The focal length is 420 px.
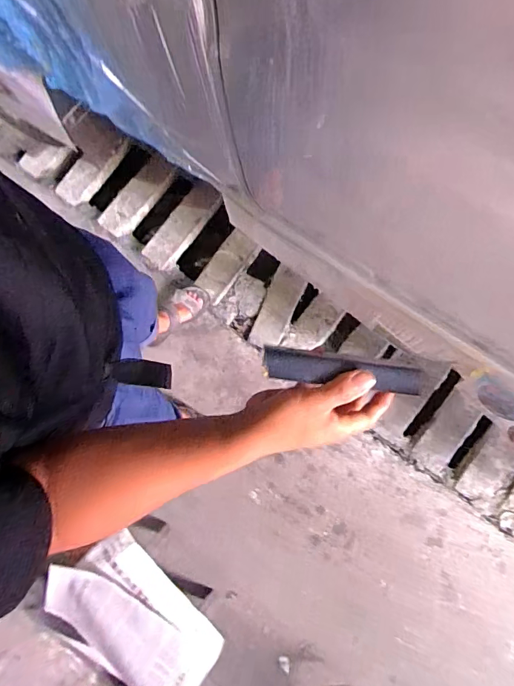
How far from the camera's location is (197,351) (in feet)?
4.504

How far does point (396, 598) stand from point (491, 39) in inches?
53.55

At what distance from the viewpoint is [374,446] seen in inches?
51.36

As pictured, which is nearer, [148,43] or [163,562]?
[148,43]

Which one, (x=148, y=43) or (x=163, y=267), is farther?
(x=163, y=267)

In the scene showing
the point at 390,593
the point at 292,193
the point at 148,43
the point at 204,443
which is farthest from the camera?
the point at 390,593

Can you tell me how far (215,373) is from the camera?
1.332m

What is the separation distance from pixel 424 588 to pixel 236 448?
1.182 m

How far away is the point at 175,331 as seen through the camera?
1407 millimetres

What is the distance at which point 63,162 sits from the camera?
154.9 centimetres

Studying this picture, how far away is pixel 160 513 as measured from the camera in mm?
1262

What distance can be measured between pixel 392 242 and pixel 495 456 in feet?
2.799

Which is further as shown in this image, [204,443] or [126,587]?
[126,587]

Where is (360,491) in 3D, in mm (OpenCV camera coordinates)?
(309, 441, 1242)

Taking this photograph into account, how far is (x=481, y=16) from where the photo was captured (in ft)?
0.890

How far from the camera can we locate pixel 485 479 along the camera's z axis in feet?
4.225

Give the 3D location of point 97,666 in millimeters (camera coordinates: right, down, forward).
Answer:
(-410, 827, 1069)

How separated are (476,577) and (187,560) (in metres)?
0.855

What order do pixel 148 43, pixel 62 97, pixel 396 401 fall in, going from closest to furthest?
1. pixel 148 43
2. pixel 62 97
3. pixel 396 401

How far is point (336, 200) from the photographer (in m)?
0.871

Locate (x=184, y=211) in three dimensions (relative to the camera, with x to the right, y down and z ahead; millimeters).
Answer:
(-261, -472, 1492)

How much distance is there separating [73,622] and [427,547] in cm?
98.7

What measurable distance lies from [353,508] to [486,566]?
42.9 cm
